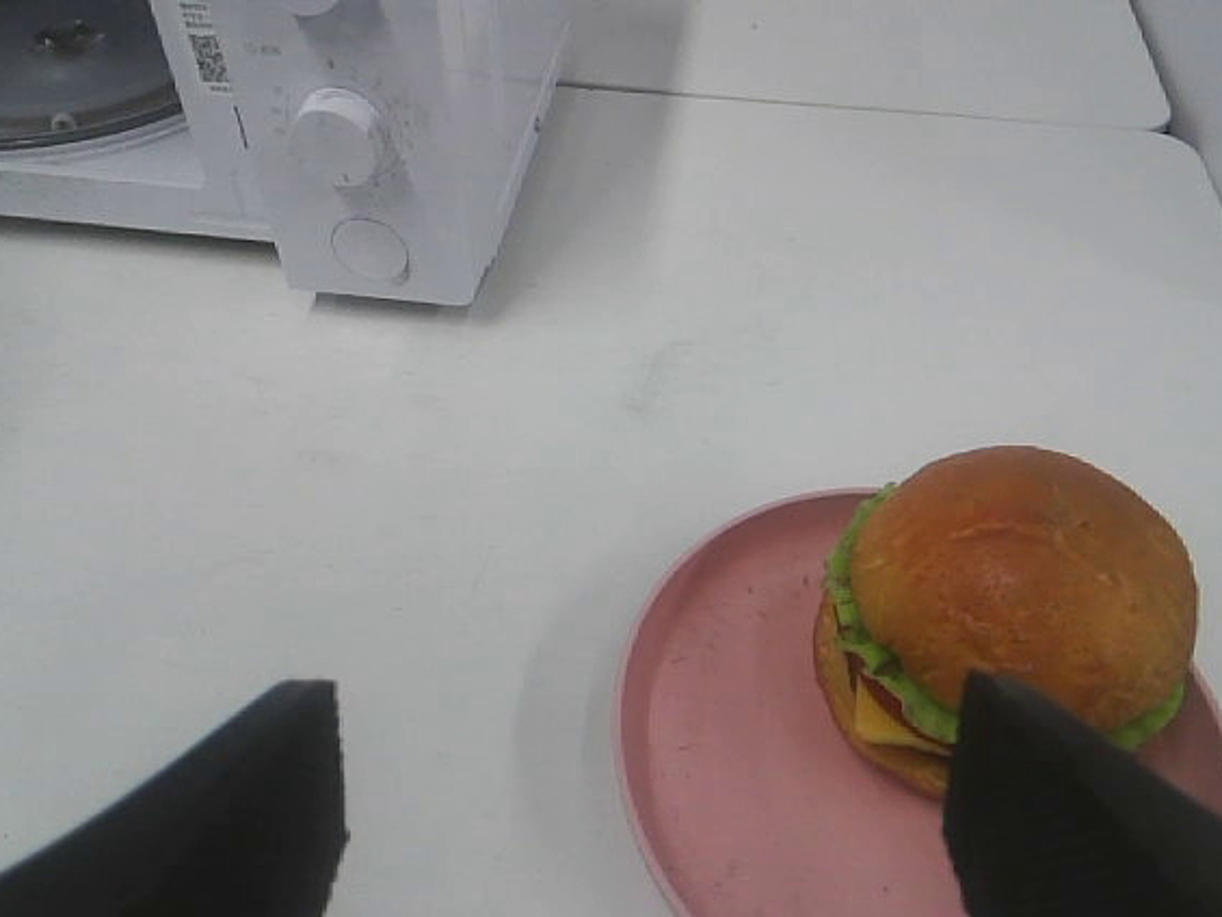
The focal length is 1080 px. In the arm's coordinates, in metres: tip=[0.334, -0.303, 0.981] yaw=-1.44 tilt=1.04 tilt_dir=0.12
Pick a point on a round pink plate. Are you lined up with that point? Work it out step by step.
Round pink plate: pixel (753, 758)
Where the gripper would land if it went straight down: below the image
Offset right in the image: about 0.050 m
Offset up in the image: about 0.109 m
Image right, in the arm's axes = (cos(yaw), sin(yaw)) = (cos(-1.44), sin(-1.44)) = (0.130, -0.991)
Image up, in the arm's axes = (-sin(yaw), cos(yaw)) = (0.991, 0.130)
Move = offset right * image right + offset up * image up = 0.050 * (0.130, -0.991) + 0.109 * (0.991, 0.130) = (0.115, -0.035) m
New position = tip + move = (0.334, -0.303) + (0.115, -0.035) = (0.449, -0.338) m
Length of the move = sqrt(0.115^2 + (-0.035)^2) = 0.120 m
Lined up (within 0.02 m)? 0.120 >= 0.02, so no
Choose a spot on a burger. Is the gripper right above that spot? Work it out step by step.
Burger: pixel (1015, 595)
Where the gripper would land if it went straight down: below the image
Offset right in the image: about 0.115 m
Offset up in the image: about 0.117 m
Image right, in the arm's axes = (cos(yaw), sin(yaw)) = (cos(-1.44), sin(-1.44)) = (0.130, -0.991)
Image up, in the arm's axes = (-sin(yaw), cos(yaw)) = (0.991, 0.130)
Move = offset right * image right + offset up * image up = 0.115 * (0.130, -0.991) + 0.117 * (0.991, 0.130) = (0.131, -0.099) m
New position = tip + move = (0.334, -0.303) + (0.131, -0.099) = (0.465, -0.402) m
Length of the move = sqrt(0.131^2 + (-0.099)^2) = 0.164 m
Lined up (within 0.02 m)? 0.164 >= 0.02, so no
